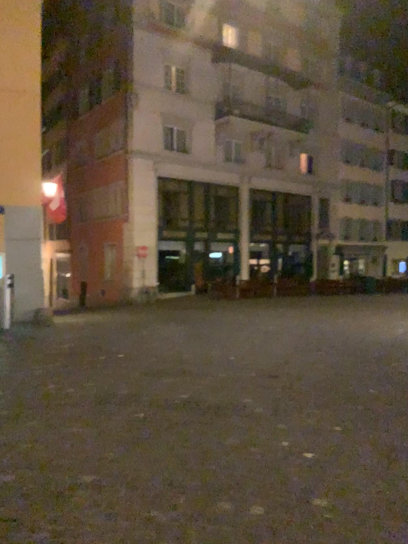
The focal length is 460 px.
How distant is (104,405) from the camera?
4723 mm

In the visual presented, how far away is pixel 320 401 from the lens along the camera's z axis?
4.82 m

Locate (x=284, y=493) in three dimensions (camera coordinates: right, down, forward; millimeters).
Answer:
(550, 1531, 3086)

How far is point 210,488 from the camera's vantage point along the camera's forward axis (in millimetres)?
3115

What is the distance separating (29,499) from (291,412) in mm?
2550

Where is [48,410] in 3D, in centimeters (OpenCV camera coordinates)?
(-155, 145, 461)

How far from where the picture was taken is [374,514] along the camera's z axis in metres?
2.86

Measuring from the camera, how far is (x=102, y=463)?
3.47 m

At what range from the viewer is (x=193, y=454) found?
3.61 meters

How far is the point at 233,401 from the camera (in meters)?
4.83

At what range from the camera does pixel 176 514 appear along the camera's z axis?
2.81 metres

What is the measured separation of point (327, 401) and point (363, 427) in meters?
0.65

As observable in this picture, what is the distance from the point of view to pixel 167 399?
16.0 feet

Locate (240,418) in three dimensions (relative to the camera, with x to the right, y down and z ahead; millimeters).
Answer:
(355, 1463, 4387)

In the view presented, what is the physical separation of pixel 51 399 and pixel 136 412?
1033 millimetres
